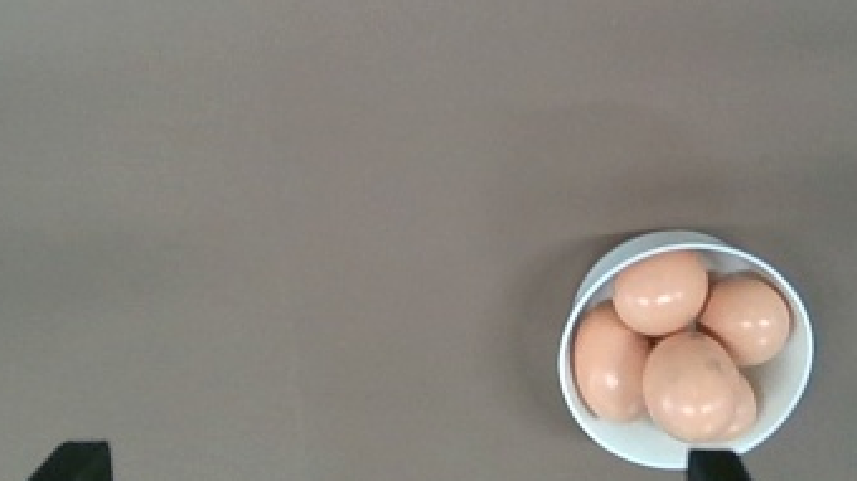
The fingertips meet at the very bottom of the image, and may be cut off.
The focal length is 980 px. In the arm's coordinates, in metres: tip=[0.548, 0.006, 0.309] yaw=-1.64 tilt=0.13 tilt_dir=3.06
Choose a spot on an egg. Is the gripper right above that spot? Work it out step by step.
Egg: at (659, 293)
Going straight down, the gripper lands at: (443, 82)
Error right in the picture ≈ 0.095 m
Error up in the picture ≈ -0.089 m
Picture right, in the arm's axes = (cos(yaw), sin(yaw)) = (cos(-1.64), sin(-1.64)) = (-0.069, -0.998)
Picture up, in the arm's axes = (-sin(yaw), cos(yaw)) = (0.998, -0.069)
Move = error right · picture right + error up · picture up = 0.095 · (-0.069, -0.998) + (-0.089) · (0.998, -0.069) = (-0.095, -0.089) m
Goal = tip + move = (0.548, 0.006) + (-0.095, -0.089) = (0.453, -0.083) m
Length of the move = √((-0.095)² + (-0.089)²) = 0.130 m
Lined up (within 0.02 m)? 0.130 ≥ 0.02, so no
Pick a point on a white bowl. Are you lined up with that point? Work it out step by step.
White bowl: at (636, 439)
Going straight down, the gripper lands at: (443, 82)
Error right in the picture ≈ 0.090 m
Error up in the picture ≈ -0.167 m
Picture right, in the arm's axes = (cos(yaw), sin(yaw)) = (cos(-1.64), sin(-1.64)) = (-0.069, -0.998)
Picture up, in the arm's axes = (-sin(yaw), cos(yaw)) = (0.998, -0.069)
Move = error right · picture right + error up · picture up = 0.090 · (-0.069, -0.998) + (-0.167) · (0.998, -0.069) = (-0.173, -0.078) m
Goal = tip + move = (0.548, 0.006) + (-0.173, -0.078) = (0.375, -0.072) m
Length of the move = √((-0.173)² + (-0.078)²) = 0.190 m
Lined up (within 0.02 m)? 0.190 ≥ 0.02, so no
